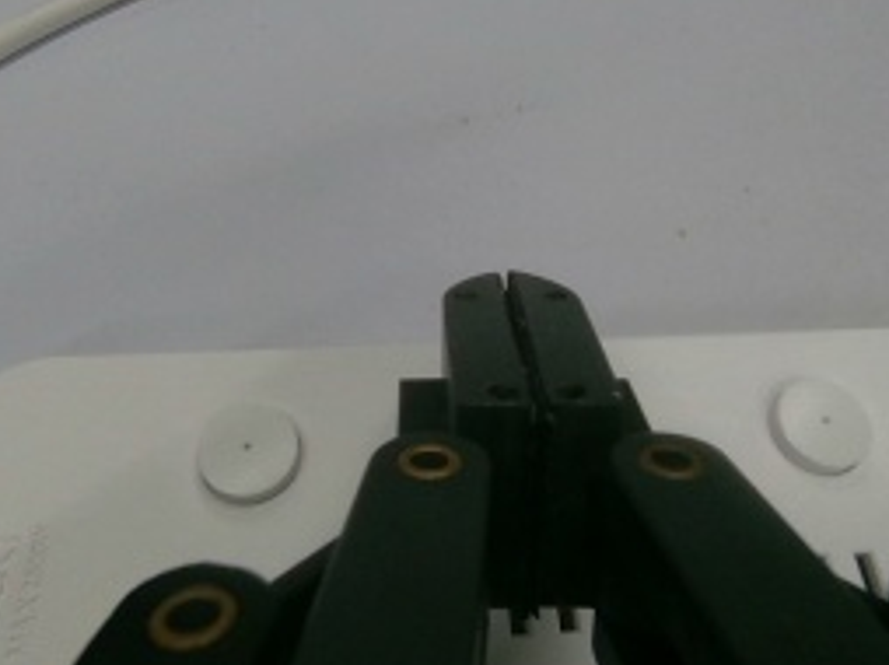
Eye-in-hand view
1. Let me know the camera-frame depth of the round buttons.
10.5cm
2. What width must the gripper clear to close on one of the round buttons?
1.4cm
